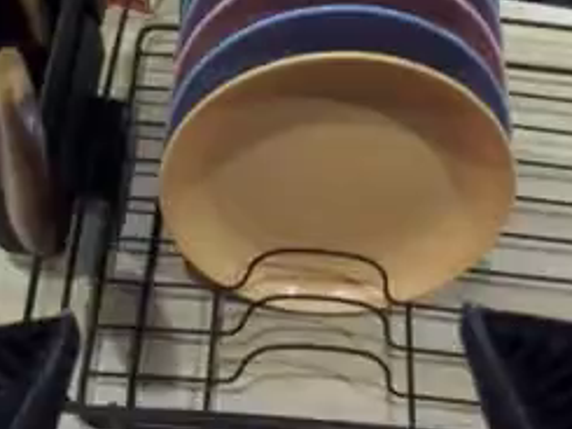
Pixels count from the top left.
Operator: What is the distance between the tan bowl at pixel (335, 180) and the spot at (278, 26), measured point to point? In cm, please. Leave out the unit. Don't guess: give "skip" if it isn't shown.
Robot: 9
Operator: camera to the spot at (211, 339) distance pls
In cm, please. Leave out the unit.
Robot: 48
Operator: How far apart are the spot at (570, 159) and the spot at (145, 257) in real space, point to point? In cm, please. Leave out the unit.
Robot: 29
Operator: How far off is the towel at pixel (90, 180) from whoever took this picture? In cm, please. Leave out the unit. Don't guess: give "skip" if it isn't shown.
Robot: skip
